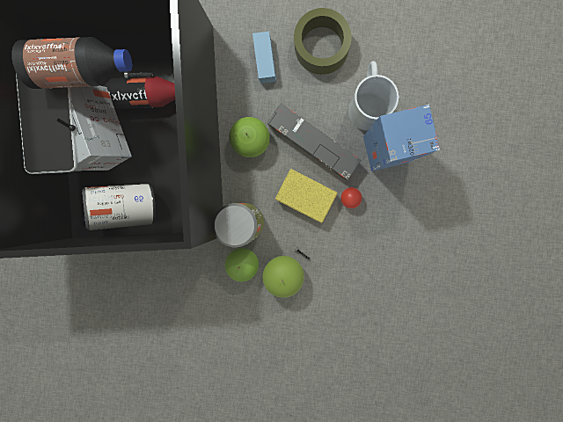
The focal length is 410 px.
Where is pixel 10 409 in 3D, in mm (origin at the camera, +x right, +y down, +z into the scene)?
(-521, 384, 832)

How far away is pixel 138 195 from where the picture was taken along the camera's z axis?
72.8 centimetres

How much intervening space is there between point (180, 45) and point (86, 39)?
0.436 ft

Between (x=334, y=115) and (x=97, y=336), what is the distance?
24.64 inches

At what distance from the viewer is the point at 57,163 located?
659mm

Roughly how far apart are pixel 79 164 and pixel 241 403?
0.526 metres

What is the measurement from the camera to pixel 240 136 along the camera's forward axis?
2.368 feet

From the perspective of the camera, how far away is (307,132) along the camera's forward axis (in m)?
0.741

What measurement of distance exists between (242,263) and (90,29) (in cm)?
50.8

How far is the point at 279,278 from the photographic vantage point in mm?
719

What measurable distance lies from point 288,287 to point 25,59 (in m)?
0.516

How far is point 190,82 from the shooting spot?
614mm

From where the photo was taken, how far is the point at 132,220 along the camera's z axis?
73.0 centimetres

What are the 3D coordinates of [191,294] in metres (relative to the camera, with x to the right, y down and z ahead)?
(-0.173, 0.161, 0.802)

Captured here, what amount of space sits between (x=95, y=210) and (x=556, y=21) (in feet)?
2.987

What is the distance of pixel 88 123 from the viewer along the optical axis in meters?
0.672

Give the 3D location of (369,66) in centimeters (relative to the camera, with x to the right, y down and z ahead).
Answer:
(15.6, -25.5, 70.5)

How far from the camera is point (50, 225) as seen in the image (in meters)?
0.750
